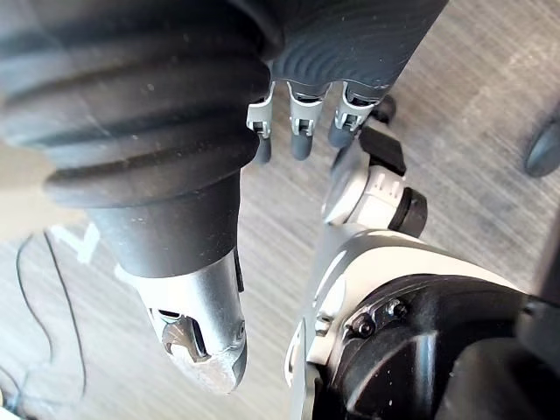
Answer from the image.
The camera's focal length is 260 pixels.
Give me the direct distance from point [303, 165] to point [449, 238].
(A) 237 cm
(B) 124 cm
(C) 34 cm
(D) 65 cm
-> (C)
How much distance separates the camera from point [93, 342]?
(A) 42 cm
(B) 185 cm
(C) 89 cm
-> (C)
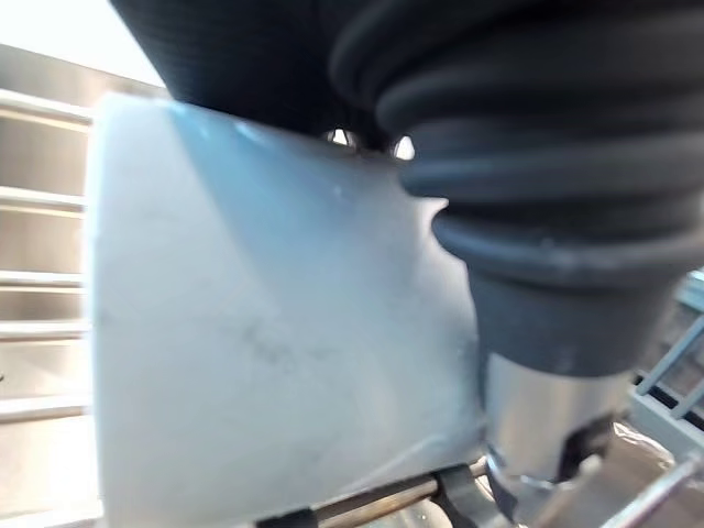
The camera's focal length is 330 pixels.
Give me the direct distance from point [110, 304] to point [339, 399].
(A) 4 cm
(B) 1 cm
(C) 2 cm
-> (A)
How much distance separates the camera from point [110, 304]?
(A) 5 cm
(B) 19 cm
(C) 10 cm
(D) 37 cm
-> (A)
